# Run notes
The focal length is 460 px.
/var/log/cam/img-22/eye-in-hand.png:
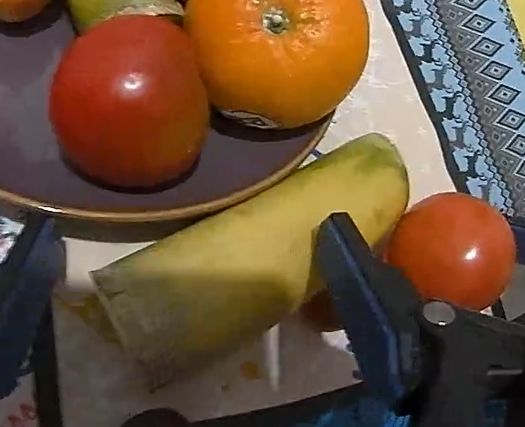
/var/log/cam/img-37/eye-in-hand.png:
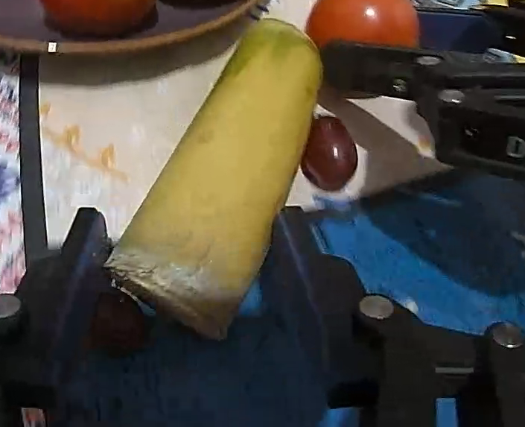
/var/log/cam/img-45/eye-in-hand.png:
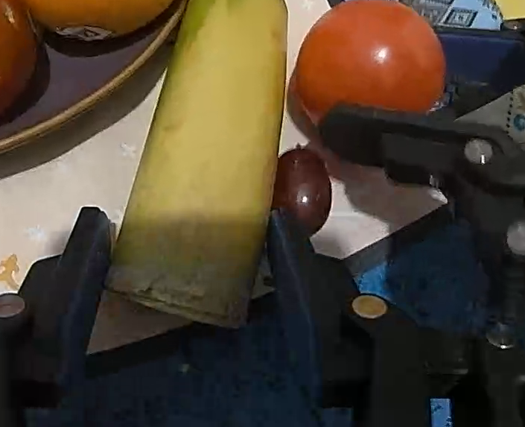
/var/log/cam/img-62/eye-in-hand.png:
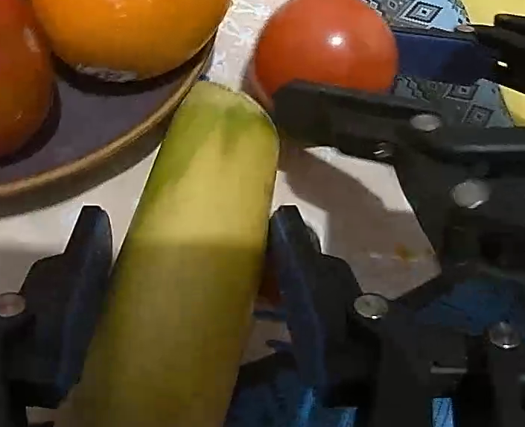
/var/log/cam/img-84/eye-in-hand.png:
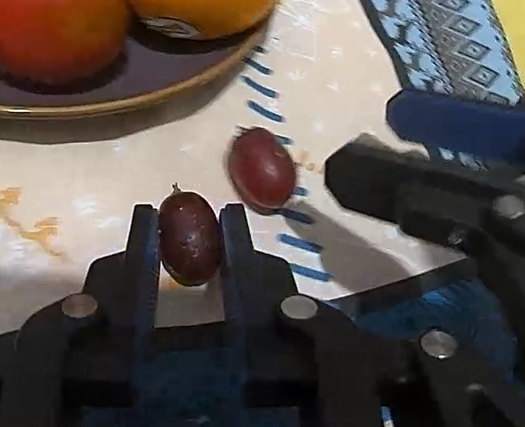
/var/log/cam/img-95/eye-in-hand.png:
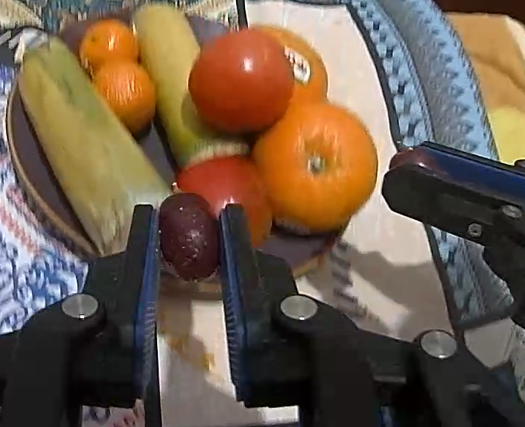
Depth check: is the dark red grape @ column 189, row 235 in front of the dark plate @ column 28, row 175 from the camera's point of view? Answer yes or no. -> Yes
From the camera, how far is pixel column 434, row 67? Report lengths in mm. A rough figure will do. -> The depth is 319 mm.
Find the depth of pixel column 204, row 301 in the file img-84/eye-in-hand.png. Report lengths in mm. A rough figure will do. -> Looks like 130 mm.
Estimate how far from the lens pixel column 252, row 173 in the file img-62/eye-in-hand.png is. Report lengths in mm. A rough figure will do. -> It's roughly 120 mm from the lens.
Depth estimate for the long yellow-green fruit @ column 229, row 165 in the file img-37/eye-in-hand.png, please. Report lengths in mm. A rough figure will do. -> I'd estimate 120 mm.
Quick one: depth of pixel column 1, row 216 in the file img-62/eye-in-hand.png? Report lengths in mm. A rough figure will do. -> About 116 mm from the camera.
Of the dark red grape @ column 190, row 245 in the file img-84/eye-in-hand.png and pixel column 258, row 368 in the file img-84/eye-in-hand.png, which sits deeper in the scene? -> The dark red grape @ column 190, row 245 in the file img-84/eye-in-hand.png is further away.
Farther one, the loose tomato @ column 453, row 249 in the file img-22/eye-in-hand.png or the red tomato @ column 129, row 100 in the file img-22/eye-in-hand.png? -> The loose tomato sits farther back.
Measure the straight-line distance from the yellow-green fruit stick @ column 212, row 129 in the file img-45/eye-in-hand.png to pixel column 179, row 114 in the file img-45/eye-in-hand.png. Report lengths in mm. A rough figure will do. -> 11 mm
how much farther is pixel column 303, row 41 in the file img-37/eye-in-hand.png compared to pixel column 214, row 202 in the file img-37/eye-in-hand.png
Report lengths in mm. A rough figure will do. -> Depth difference is 45 mm.
